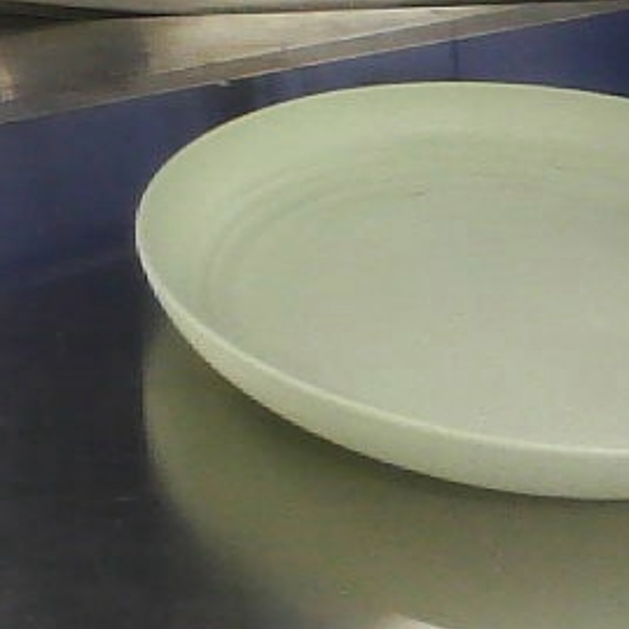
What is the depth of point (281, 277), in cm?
36.7
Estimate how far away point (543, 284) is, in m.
0.35
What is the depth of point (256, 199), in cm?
40.7
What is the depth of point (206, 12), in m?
0.66
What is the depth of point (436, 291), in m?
0.35
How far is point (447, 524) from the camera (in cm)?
27.9
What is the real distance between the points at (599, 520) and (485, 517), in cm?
2.7
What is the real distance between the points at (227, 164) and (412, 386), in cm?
12.6
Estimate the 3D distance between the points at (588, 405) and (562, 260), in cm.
7.6
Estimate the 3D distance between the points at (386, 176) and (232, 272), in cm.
9.2
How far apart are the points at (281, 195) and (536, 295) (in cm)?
10.2
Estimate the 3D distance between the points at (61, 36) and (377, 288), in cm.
34.6
